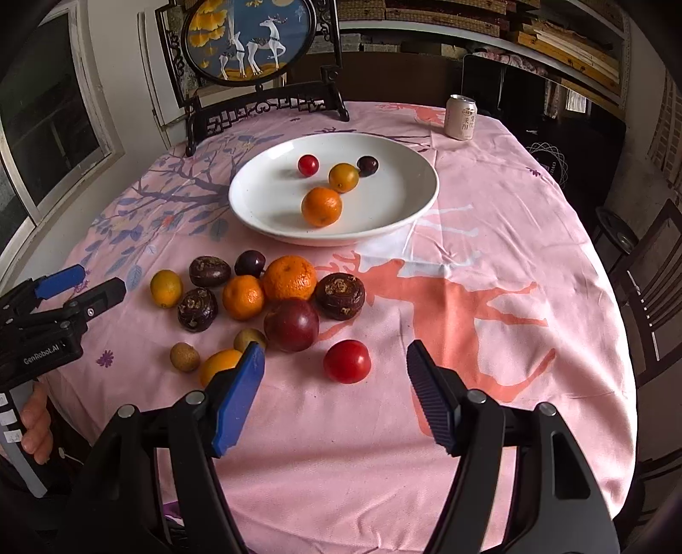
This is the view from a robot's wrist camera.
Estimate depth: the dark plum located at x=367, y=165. 0.318 m.
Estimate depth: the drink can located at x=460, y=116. 0.396 m.
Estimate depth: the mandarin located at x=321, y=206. 0.248 m.
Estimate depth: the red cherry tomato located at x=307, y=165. 0.324 m.
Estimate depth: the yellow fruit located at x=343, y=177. 0.287 m.
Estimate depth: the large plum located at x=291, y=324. 0.175 m.
